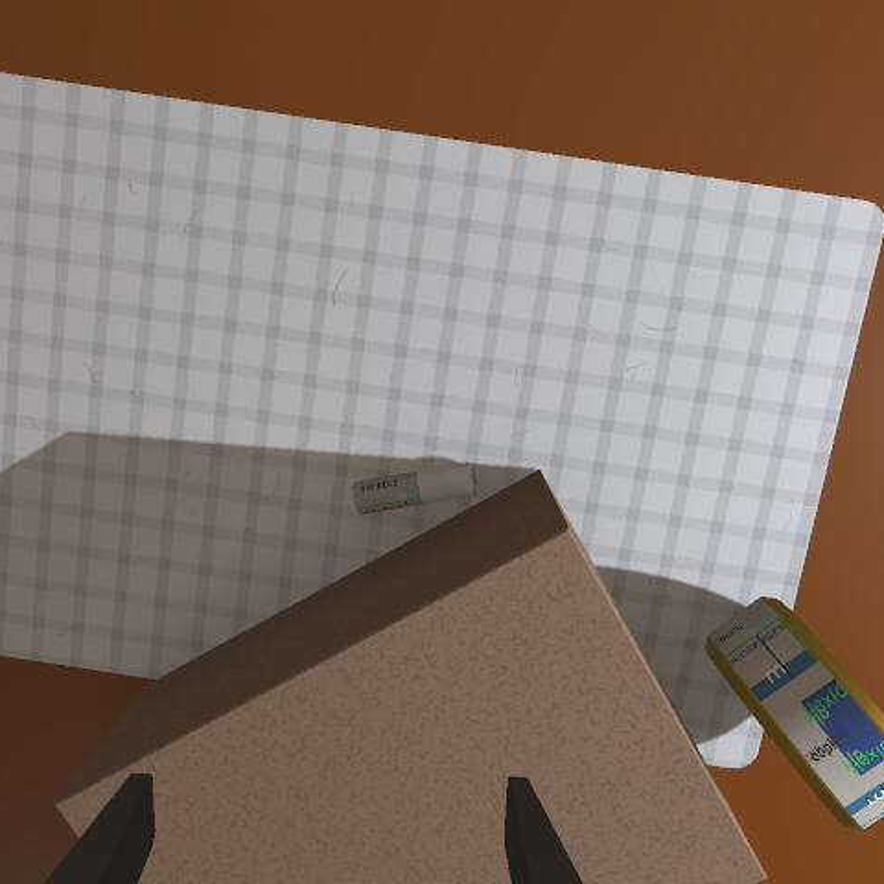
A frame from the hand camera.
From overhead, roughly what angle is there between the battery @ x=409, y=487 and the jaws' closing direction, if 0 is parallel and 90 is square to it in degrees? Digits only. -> 12
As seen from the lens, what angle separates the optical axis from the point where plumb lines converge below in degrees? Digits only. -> 10
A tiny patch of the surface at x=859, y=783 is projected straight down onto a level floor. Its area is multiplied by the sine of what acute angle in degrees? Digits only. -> 84
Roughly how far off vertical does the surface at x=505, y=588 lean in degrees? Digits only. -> 90
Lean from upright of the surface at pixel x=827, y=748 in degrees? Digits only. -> 73
